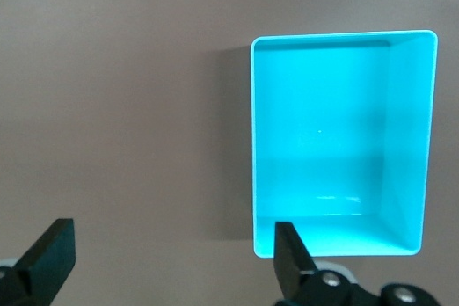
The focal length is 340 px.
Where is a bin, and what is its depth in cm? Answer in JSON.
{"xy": [342, 36], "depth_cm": 43.5}
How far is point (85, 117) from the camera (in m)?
0.571
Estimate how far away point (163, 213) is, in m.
0.596
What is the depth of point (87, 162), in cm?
58.5
